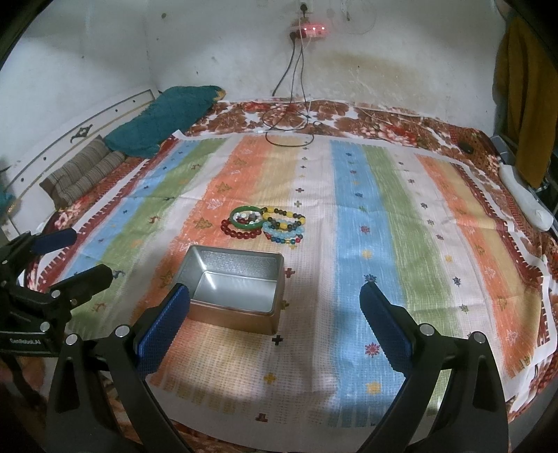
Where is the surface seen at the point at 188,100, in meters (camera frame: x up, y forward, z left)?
(0.635, 0.867, 0.447)

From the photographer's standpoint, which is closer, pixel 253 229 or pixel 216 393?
pixel 216 393

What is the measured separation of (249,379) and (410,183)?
606mm

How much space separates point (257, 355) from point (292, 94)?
110.9 cm

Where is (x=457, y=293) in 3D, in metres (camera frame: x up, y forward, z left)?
(-0.119, 0.273, -0.324)

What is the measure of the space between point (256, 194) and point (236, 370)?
37.5 centimetres

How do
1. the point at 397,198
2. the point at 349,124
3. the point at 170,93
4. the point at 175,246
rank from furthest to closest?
the point at 170,93
the point at 349,124
the point at 397,198
the point at 175,246

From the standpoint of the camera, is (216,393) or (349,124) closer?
(216,393)

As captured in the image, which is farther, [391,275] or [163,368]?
[391,275]

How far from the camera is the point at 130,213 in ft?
1.544

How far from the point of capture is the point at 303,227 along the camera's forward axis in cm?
41.1

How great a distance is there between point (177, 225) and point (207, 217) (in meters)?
0.068

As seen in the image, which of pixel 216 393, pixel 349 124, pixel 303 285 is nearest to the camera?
pixel 216 393

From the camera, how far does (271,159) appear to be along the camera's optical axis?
2.017 feet

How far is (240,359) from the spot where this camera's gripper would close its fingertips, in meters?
0.176

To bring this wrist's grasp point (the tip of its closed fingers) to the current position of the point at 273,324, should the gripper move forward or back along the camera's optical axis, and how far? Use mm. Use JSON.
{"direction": "forward", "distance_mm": 116}

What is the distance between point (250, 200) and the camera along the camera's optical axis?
1.582ft

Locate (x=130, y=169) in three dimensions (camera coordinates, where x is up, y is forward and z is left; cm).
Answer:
(22.5, 65.8, 56.9)

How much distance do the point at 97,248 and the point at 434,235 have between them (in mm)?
774

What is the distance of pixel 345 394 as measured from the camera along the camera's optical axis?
0.630 ft

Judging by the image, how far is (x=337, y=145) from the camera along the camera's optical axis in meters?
0.689

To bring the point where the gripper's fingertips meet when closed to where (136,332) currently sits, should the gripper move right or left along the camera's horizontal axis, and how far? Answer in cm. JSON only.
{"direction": "left", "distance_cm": 5.8}

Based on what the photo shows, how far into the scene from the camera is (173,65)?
0.887 m

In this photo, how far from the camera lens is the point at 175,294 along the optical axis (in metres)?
0.095

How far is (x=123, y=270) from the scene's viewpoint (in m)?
0.335

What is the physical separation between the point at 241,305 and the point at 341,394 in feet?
0.622

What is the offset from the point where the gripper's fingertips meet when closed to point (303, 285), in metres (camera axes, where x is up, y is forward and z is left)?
(-0.053, 0.192, -0.038)
